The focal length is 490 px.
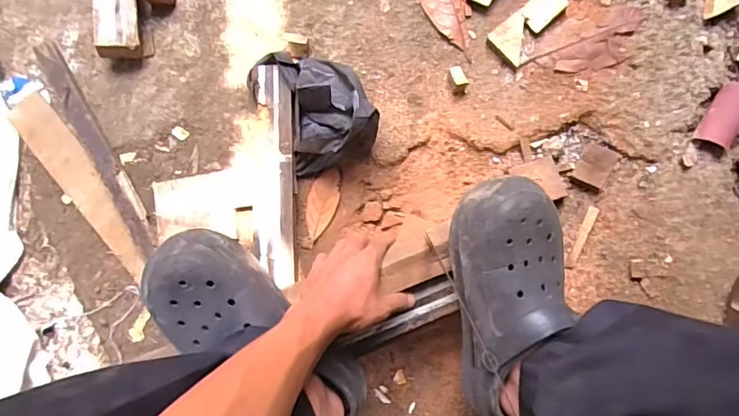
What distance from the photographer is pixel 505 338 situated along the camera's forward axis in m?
0.479

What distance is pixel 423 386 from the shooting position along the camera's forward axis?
0.664m

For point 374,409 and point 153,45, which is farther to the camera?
point 153,45

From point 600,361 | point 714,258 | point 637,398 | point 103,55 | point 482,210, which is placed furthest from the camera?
point 103,55

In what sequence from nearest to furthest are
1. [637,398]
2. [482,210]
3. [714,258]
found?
1. [637,398]
2. [482,210]
3. [714,258]

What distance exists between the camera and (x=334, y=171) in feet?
2.319

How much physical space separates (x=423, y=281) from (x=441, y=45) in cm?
35.7

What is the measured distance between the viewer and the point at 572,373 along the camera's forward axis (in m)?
0.447

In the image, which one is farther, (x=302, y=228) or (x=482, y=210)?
(x=302, y=228)

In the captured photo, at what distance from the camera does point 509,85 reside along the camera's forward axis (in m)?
0.693

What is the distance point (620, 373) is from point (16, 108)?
0.874m

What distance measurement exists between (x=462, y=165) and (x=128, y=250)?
50.0 centimetres

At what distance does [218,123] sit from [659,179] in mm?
620

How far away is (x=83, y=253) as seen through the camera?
2.400ft

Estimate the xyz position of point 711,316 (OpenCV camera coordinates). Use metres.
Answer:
(0.430, 0.136, 0.622)

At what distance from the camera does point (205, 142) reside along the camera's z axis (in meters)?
0.737

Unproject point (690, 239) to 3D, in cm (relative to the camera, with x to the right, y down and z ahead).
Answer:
(41.7, 4.0, 64.2)

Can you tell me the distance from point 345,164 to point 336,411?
33.6 centimetres

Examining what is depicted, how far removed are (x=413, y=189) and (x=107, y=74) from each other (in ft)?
1.633

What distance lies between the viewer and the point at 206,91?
742 millimetres

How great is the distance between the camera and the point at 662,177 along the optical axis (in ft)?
2.146

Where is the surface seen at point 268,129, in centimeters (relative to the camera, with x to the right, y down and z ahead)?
(-13.9, -10.7, 68.0)

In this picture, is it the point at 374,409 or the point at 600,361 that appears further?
the point at 374,409
